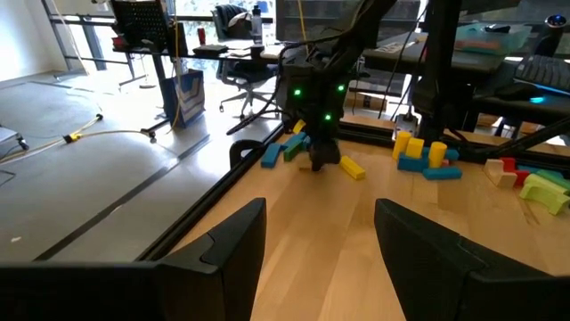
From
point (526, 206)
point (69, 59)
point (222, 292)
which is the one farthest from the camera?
point (69, 59)

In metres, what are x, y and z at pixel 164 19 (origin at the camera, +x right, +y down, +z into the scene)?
(-0.861, -1.007, 1.994)

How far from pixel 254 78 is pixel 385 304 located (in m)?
2.683

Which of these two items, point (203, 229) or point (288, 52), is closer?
point (203, 229)

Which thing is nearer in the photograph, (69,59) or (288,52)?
(288,52)

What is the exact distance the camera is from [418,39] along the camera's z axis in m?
1.092

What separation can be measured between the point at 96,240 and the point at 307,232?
5.248 ft

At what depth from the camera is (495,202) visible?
0.522 m

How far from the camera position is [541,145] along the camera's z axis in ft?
2.230

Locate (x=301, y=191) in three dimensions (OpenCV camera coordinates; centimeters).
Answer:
(2.6, 5.3, 55.8)

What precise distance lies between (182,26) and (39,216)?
1.547 metres

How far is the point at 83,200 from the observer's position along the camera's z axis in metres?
1.879

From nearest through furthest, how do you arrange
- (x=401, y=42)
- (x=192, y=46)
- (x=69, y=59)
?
(x=401, y=42) < (x=192, y=46) < (x=69, y=59)

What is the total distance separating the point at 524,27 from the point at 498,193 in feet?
2.705

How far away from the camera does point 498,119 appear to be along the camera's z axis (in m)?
0.862

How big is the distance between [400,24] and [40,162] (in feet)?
11.100

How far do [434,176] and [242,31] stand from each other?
254.2 centimetres

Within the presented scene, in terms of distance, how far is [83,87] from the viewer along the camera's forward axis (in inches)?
149.03

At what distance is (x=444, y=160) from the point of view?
0.633 m

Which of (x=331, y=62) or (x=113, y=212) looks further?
(x=113, y=212)

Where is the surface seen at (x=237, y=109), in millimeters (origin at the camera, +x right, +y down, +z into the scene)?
(-545, -588, 3122)

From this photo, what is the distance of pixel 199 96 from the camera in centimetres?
291.6

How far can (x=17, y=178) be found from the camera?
208.6 cm
